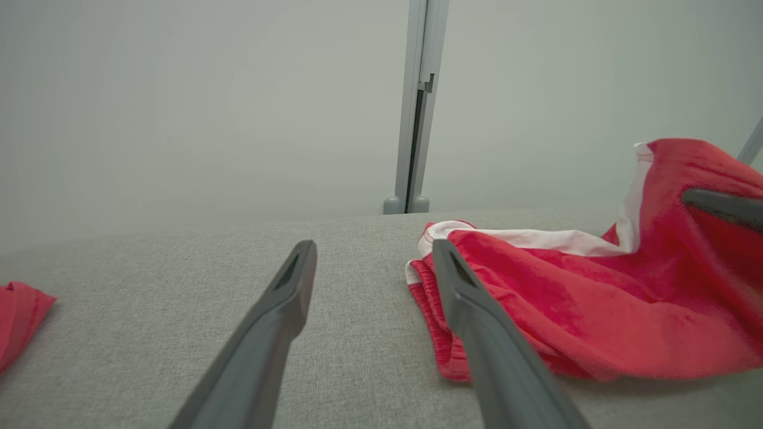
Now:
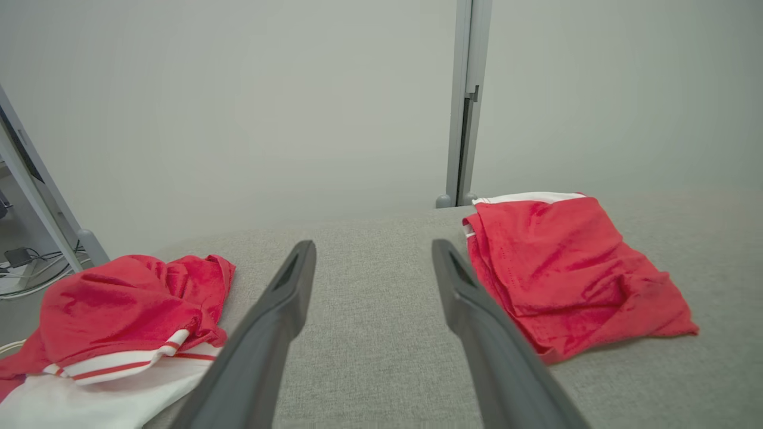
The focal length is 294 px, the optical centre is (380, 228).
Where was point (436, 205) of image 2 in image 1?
[384, 207]
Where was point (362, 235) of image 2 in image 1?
[265, 250]
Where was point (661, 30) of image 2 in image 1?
[626, 34]
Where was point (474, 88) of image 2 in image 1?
[429, 77]
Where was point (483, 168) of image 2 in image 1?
[436, 169]
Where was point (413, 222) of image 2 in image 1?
[339, 234]
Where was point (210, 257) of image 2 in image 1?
[14, 285]
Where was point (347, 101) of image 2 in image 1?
[278, 78]
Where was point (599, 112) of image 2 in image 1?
[559, 117]
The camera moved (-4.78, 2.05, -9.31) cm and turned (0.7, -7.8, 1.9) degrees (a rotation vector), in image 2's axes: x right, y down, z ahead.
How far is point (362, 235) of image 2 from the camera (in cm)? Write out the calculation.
In image 1: (265, 250)
Lens distortion: small
With the camera's turn undone = (265, 250) rotated by (-0.7, 7.8, -1.9) degrees = (310, 256)
Disparity in x = 310 - 362 = -52 px
Pixels from centre = 310 - 380 = -70 px
Depth = (focal length × move right - pixels from centre × move ahead) / disparity = (294 × (-4.78) - (-70) × (-9.31)) / (-52) = (-1405.32 - 651.7) / (-52) = -2057.02 / (-52) = 39.6 cm
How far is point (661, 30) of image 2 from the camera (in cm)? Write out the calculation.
In image 1: (626, 34)
Lens distortion: too large to triangulate
Estimated depth ≈ 60.6 cm
